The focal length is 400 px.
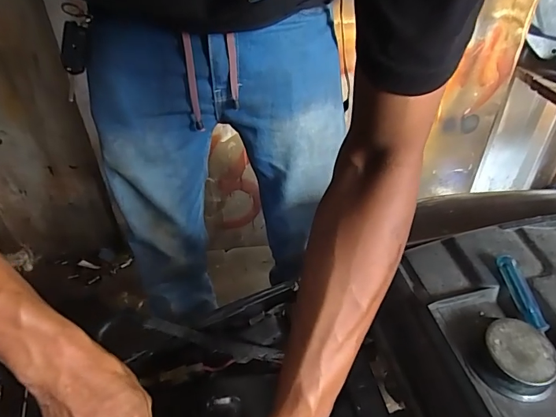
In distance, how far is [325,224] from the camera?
33.6 cm

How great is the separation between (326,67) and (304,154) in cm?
12.7

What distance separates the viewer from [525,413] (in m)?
0.292

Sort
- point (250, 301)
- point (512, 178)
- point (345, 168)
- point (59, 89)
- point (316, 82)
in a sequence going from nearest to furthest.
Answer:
point (345, 168) < point (250, 301) < point (316, 82) < point (59, 89) < point (512, 178)

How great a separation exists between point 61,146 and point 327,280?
1077 millimetres

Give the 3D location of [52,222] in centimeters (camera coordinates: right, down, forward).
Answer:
(-72.4, 4.5, 129.0)

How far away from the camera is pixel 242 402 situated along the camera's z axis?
0.409 metres

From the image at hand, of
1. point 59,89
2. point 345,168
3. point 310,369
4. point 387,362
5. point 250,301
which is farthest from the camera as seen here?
point 59,89

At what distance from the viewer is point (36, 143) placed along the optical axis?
3.687ft

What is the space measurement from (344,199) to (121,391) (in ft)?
0.814

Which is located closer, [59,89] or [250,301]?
[250,301]

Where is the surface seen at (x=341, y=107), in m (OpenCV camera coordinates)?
(0.100, -0.158, 0.637)

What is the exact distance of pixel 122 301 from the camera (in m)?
1.263

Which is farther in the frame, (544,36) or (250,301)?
(544,36)

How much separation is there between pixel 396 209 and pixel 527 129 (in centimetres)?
142.3

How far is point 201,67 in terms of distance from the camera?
0.546m

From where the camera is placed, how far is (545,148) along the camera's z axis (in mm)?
1507

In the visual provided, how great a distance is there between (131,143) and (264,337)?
0.331 meters

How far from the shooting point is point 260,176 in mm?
681

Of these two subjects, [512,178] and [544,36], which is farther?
[512,178]

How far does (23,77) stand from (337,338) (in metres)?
1.093

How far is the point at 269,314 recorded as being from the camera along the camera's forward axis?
45.4 centimetres

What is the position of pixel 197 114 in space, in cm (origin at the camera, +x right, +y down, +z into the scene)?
(-11.4, -13.3, 57.7)
